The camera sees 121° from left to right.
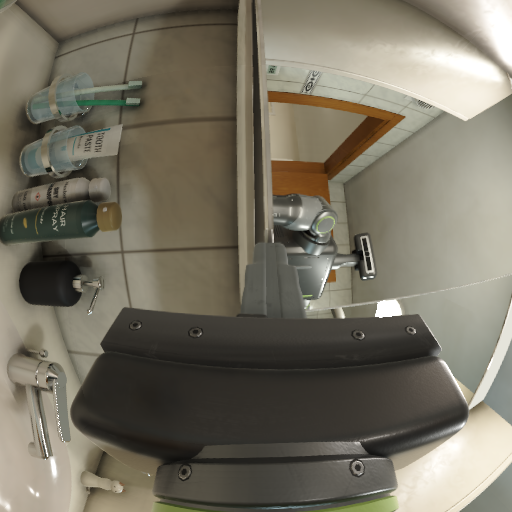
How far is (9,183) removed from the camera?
0.226m

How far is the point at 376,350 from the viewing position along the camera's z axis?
2.48 inches

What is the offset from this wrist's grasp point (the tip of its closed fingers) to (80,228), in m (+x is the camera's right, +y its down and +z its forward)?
(-0.216, -0.032, 0.071)

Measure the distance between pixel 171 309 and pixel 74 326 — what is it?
0.699ft

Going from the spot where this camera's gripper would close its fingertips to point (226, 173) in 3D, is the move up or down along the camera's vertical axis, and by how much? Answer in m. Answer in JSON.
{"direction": "up", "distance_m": 0.123}

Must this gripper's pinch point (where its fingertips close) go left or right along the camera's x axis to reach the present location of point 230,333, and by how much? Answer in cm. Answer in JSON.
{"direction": "left", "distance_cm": 1.7}

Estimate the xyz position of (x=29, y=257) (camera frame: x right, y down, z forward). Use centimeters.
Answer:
(-38.7, 0.3, 28.8)

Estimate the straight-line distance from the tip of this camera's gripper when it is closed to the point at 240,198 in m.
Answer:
0.149

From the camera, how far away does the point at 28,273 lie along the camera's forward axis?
262mm

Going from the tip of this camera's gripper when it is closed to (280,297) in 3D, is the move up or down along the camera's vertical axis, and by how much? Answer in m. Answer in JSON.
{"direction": "down", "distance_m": 0.018}

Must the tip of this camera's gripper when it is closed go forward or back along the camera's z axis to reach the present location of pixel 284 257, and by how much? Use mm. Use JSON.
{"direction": "back", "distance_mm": 22}

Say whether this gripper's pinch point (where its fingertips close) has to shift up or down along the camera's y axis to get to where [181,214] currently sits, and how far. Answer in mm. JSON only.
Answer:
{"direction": "up", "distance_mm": 62}

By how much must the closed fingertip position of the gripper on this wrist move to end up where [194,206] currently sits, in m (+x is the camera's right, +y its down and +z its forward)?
(-0.101, -0.074, 0.186)

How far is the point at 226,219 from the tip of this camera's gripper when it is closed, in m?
0.211

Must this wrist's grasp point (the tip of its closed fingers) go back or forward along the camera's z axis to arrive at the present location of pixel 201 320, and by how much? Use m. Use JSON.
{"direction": "back", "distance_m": 0.089}

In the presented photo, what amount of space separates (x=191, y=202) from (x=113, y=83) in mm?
260

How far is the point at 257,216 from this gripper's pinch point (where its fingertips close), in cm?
9.0

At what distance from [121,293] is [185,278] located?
0.387ft

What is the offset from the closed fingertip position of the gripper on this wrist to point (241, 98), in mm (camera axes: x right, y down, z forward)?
(-25, -179, 73)

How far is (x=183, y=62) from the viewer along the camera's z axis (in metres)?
0.295
